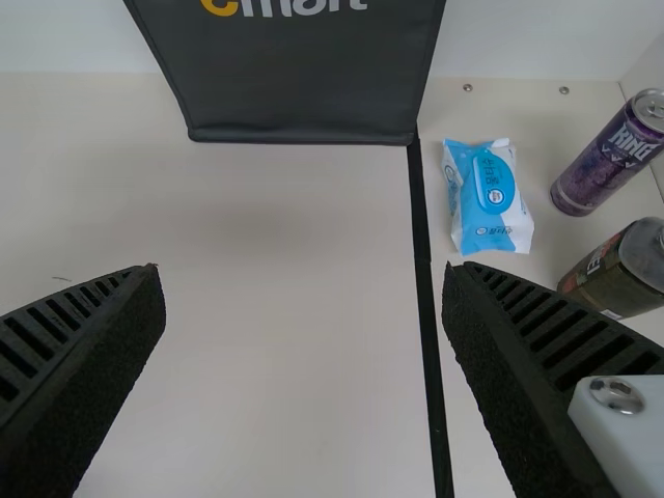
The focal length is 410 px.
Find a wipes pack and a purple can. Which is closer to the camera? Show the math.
Wipes pack: at (492, 218), depth ≈ 43.9 cm
Purple can: at (630, 140), depth ≈ 38.0 cm
Compare the depths: 38.0 < 43.9
Closer: purple can
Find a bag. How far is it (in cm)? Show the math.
Position in the image: (284, 72)
Edge pixels: (164, 72), (426, 72)
Apparent size = 426 - 164 = 262 px
Physical size ≈ 28.8 cm
Distance from the camera = focal length · physical size / apparent size = 410 · 28.8 / 262 = 45.1 cm
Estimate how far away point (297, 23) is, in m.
0.386
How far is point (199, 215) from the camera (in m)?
0.494
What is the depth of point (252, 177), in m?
0.517
